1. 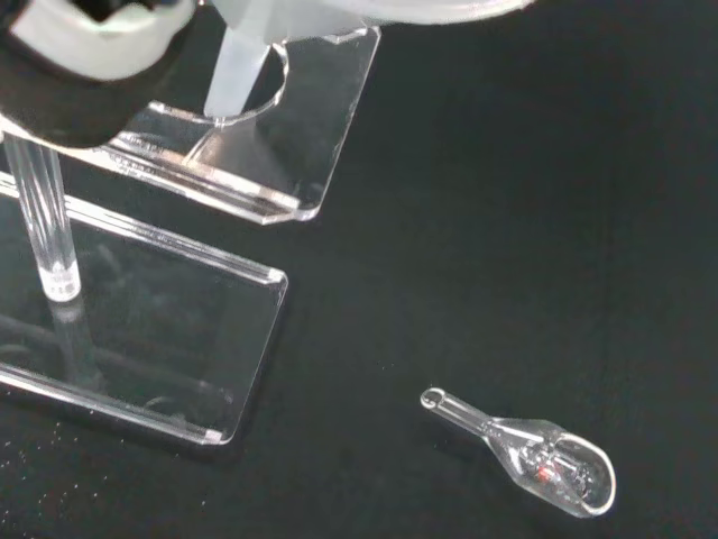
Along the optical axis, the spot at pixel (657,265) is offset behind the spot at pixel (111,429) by 14 centimeters.
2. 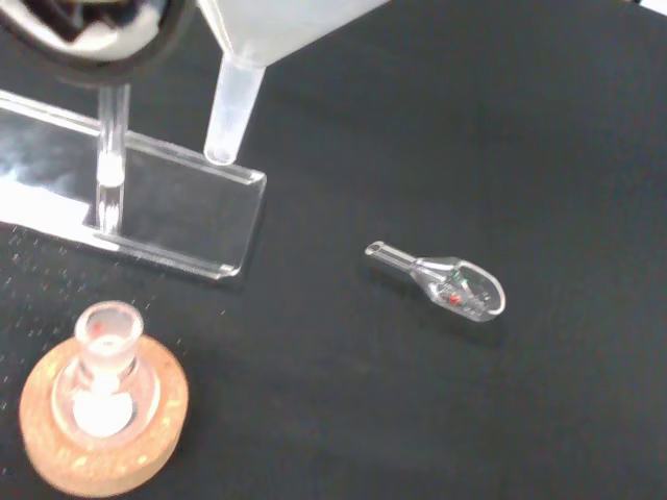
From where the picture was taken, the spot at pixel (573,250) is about 54 centimeters away.
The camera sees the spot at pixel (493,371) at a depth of 44 centimeters.
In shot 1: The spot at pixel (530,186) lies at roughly 45 centimeters from the camera.
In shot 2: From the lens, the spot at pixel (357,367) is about 41 centimeters away.
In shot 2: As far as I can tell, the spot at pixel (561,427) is 43 centimeters from the camera.
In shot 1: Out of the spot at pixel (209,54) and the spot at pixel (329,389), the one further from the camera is the spot at pixel (209,54).
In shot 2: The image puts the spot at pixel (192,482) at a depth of 34 centimeters.
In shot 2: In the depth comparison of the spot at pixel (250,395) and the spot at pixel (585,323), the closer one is the spot at pixel (250,395).
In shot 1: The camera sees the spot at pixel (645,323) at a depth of 42 centimeters.
